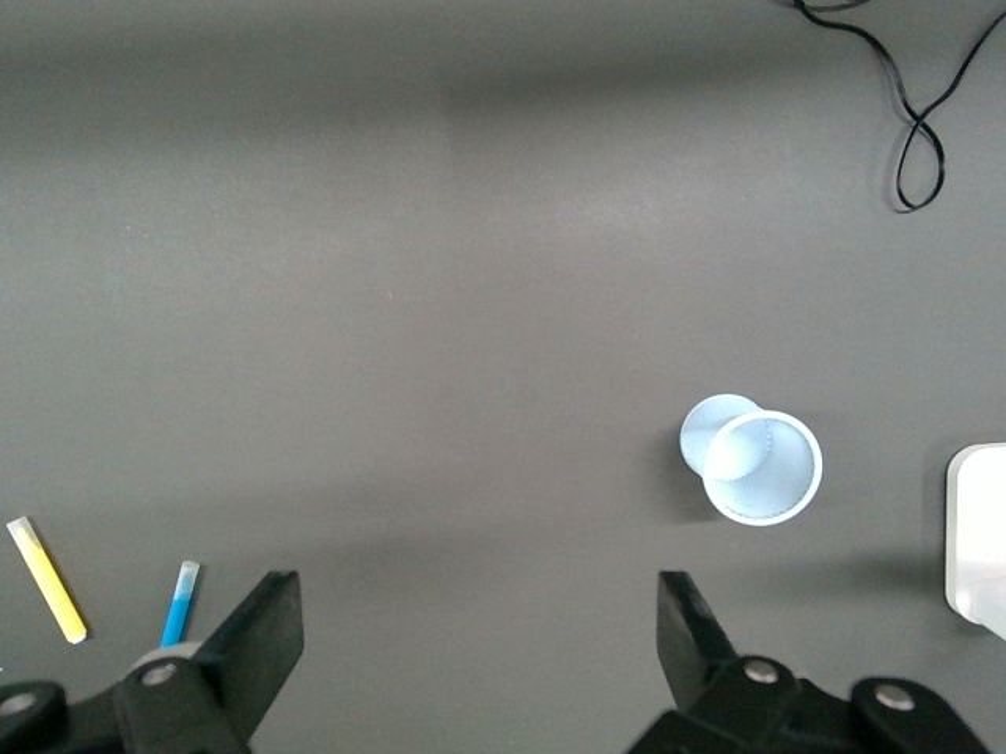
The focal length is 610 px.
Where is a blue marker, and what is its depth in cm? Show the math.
Location: (186, 577)
Edge pixels: (169, 647), (192, 562)
Apparent span = sqrt((192 - 169)^2 + (647 - 562)^2) = 88 px
Real span ≈ 8.8 cm
Distance = focal length * real span / apparent span = 610 * 8.8 / 88 = 61.0 cm
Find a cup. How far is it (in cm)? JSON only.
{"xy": [756, 456], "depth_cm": 55.0}
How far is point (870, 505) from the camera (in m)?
0.561
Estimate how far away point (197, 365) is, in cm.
55.2
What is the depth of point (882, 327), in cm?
53.9
